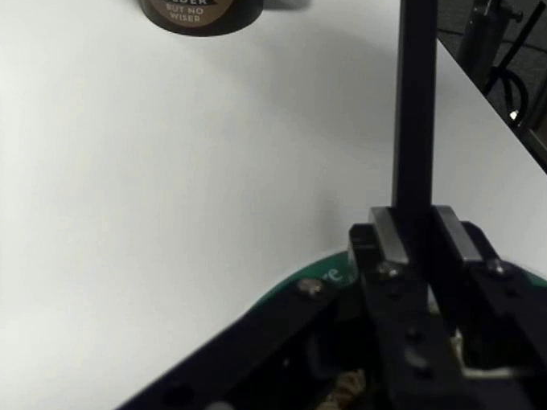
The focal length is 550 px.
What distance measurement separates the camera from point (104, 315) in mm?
243

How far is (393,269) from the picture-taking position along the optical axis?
12.5 centimetres

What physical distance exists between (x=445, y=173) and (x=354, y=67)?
10.0cm

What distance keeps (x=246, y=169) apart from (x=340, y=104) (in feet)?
0.25

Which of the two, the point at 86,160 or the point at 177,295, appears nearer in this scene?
the point at 177,295

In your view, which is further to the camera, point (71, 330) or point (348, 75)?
point (348, 75)

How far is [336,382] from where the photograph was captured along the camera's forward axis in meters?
0.12

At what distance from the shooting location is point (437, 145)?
0.31m

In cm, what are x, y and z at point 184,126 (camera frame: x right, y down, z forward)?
(-5.0, -4.5, 31.7)

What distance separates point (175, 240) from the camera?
10.54 inches

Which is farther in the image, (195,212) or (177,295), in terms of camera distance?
(195,212)

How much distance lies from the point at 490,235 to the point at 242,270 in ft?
0.41

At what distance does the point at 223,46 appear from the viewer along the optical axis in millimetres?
365

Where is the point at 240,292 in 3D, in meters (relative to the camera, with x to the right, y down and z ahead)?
(-0.014, 0.039, 0.251)

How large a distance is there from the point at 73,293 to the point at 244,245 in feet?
0.26

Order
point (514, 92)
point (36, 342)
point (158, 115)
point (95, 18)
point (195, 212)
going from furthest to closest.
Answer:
1. point (514, 92)
2. point (95, 18)
3. point (158, 115)
4. point (195, 212)
5. point (36, 342)

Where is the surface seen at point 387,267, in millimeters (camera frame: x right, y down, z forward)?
(26, 14, 126)

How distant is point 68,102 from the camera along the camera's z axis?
0.33 metres

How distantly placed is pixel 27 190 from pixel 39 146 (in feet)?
0.10

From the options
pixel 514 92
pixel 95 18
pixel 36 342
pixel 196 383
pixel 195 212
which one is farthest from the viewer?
pixel 514 92

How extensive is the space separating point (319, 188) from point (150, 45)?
16.0 centimetres

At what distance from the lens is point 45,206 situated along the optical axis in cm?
27.9

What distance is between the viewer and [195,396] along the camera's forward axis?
91 millimetres
